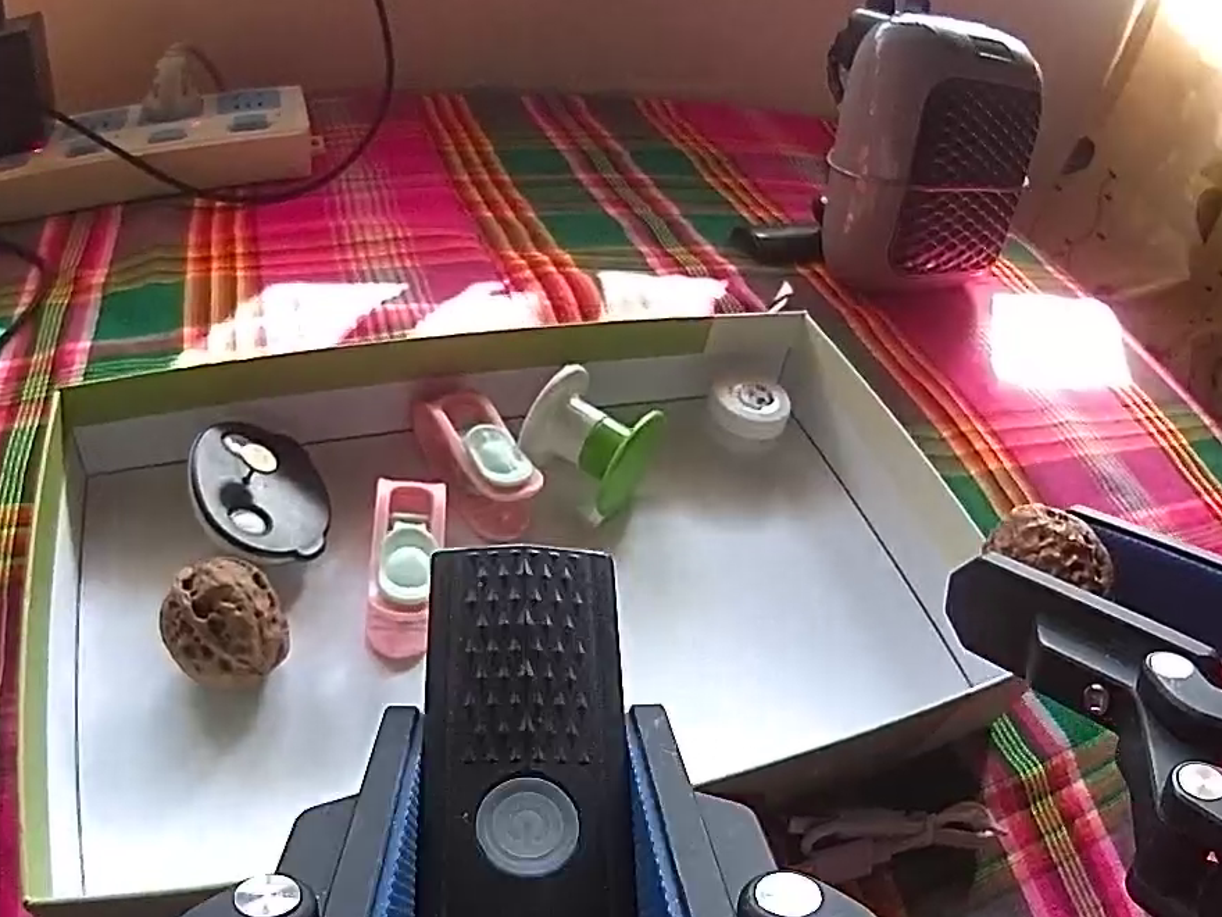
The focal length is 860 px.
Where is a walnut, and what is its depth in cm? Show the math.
Location: (224, 625)
Edge pixels: (201, 561), (242, 685)
Apparent span = √((242 − 201)² + (685 − 561)²) = 131 px
Actual span ≈ 3.0 cm
Distance from the camera = focal length × actual span ÷ apparent span = 860 × 3.0 ÷ 131 = 19.7 cm
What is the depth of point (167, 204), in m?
0.361
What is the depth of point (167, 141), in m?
0.359
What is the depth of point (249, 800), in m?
0.179
